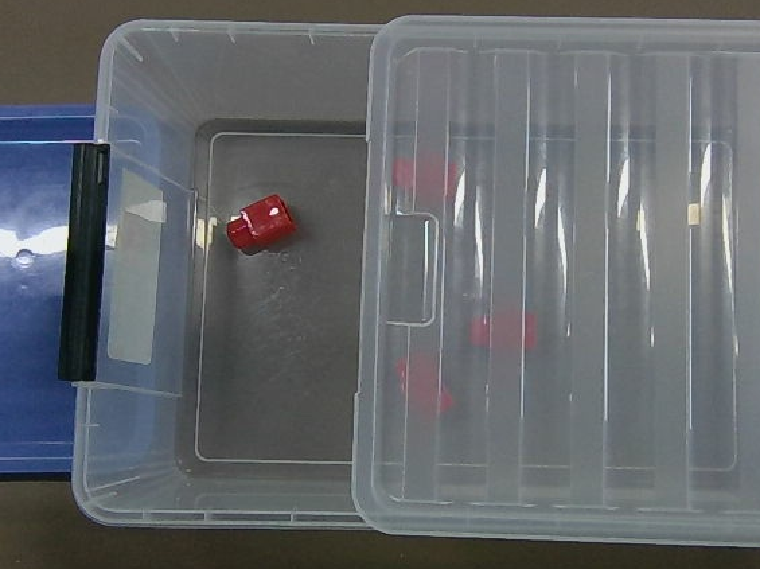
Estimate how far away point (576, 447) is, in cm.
67.0
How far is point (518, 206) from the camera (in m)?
0.693
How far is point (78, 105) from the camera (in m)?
0.851
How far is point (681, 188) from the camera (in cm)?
68.7
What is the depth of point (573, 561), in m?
0.834
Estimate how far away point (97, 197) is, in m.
0.691
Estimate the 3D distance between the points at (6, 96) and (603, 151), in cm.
57.8
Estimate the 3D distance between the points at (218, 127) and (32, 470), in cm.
35.4
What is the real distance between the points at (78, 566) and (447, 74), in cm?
54.4
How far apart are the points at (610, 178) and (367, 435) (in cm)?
25.6
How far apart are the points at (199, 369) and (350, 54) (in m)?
0.330
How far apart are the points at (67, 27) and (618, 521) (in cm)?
68.4
